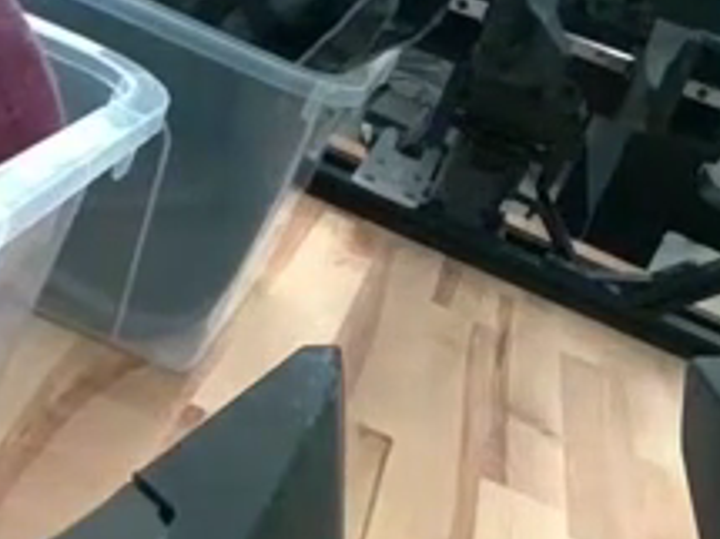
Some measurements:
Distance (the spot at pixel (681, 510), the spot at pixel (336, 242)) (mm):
243
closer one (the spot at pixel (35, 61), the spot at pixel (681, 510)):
spot at pixel (35, 61)
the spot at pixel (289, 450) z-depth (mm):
81
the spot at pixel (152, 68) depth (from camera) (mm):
399
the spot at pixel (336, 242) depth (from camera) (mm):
637
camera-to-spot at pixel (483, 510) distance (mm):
451
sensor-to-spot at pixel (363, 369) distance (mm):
514
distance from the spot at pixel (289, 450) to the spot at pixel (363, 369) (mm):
434
